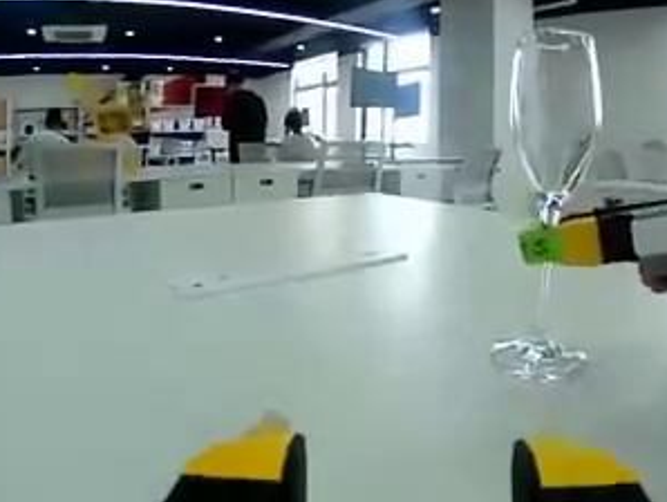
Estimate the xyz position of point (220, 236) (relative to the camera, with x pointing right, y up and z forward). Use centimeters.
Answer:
(-18.3, 2.1, 75.3)

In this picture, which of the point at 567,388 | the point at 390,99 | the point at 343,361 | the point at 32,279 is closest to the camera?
the point at 567,388

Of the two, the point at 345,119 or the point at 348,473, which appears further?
the point at 345,119

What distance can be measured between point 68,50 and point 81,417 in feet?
22.549

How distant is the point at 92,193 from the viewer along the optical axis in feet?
6.692

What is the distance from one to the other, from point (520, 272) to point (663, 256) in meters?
0.337

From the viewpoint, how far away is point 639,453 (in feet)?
0.649

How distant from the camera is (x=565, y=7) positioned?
14.306 feet

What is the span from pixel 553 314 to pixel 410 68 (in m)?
5.548

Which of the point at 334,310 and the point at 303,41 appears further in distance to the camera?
the point at 303,41

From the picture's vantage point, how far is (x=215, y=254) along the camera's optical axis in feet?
2.074

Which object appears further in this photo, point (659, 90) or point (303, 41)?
point (303, 41)

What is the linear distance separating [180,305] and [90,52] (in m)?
6.621

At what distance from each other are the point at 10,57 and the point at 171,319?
690.8 centimetres

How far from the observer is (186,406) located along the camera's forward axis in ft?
0.888

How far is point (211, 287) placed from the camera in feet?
1.614

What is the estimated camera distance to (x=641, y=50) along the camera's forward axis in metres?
3.780

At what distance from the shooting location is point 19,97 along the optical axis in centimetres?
547.8

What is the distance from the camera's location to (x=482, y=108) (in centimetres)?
423.4

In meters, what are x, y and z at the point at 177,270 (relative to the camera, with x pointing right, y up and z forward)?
(-0.189, -0.025, 0.555)

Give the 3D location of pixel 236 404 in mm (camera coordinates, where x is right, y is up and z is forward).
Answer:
(-61, -94, 277)

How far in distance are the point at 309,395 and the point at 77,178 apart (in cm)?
210.2

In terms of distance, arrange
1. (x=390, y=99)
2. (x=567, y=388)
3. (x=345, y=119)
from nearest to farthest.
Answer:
(x=567, y=388) < (x=390, y=99) < (x=345, y=119)
